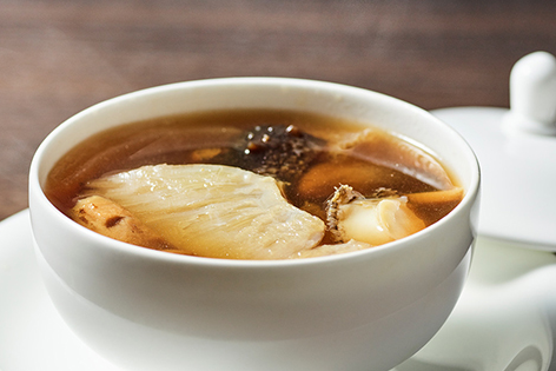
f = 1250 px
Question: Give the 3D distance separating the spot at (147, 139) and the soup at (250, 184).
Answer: 4.4 centimetres

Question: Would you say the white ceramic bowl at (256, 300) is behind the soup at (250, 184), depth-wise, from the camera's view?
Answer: nope

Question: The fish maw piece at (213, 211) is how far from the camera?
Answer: 30.2 centimetres

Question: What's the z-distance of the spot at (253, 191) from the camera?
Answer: 31.1 centimetres

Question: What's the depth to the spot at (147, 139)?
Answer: 34.4 centimetres

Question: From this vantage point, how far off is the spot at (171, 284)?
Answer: 26.8 centimetres

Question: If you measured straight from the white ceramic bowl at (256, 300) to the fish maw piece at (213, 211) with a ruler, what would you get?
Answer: 4.2 centimetres

